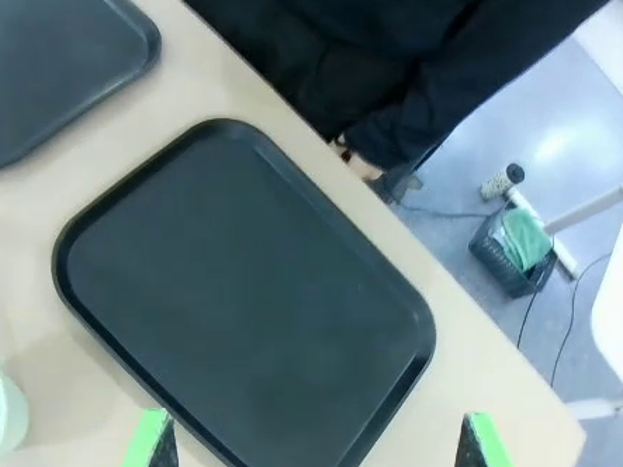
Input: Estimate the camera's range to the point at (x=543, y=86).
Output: Approximately 218.5cm
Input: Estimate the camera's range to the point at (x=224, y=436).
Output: Approximately 41.8cm
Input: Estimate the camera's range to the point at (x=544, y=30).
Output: Approximately 44.9cm
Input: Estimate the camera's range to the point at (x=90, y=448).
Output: Approximately 37.6cm
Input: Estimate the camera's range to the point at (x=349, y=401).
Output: Approximately 47.1cm
